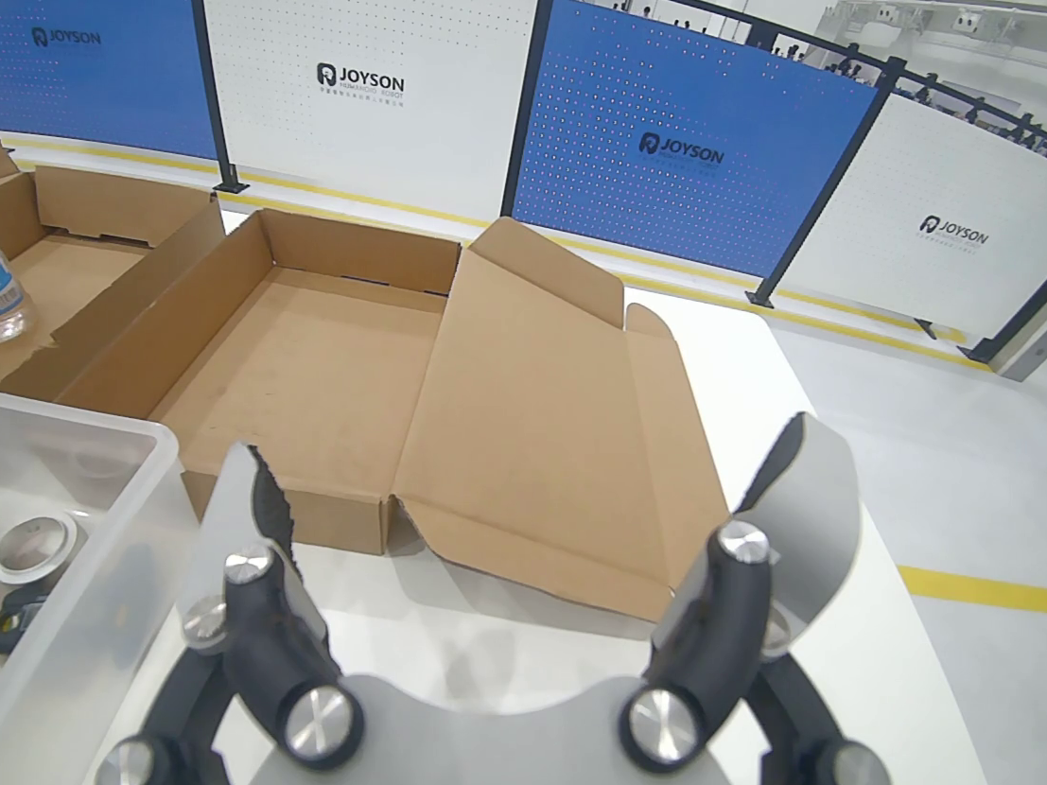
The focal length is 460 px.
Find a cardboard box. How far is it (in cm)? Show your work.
Location: (528, 423)
Edge pixels: (132, 319), (706, 448)
Size in pixels = sqrt((706 - 132)**2 + (448 - 319)**2) = 588 px
Real size ~ 48.2 cm
Distance from the camera = focal length * real size / size in pixels = 460 * 48.2 / 588 = 37.7 cm
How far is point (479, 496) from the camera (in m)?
0.283
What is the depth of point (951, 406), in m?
2.024
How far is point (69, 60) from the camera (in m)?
2.035
